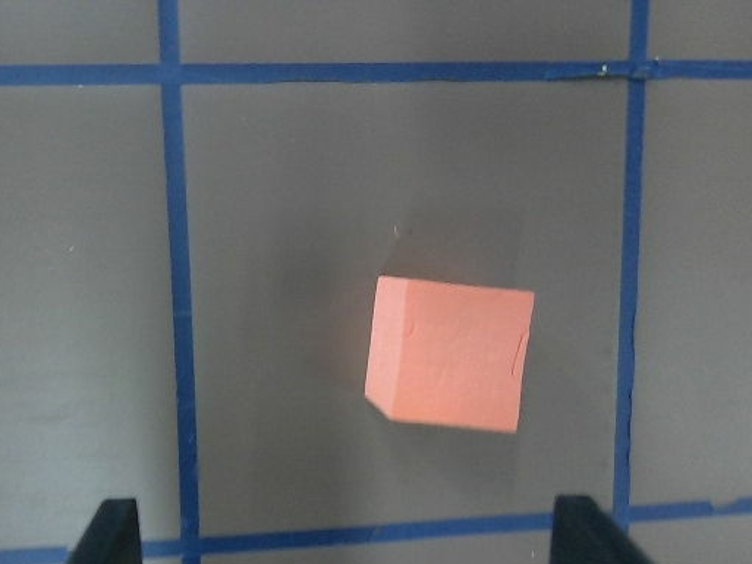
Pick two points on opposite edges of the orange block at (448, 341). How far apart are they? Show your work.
True size ≈ 6.3 cm
Edge pixels: (440, 424), (455, 284)
Apparent size = √((455 - 440)² + (424 - 284)²) = 141 px
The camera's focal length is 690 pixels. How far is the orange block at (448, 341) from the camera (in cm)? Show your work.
Depth = focal length · true size / apparent size = 690 · 6.3 / 141 = 30.8 cm
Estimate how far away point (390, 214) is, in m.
0.356
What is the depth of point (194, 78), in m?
0.339
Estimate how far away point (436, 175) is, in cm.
35.5
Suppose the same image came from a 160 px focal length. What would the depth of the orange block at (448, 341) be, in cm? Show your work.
Depth = focal length · true size / apparent size = 160 · 6.3 / 141 = 7.1 cm
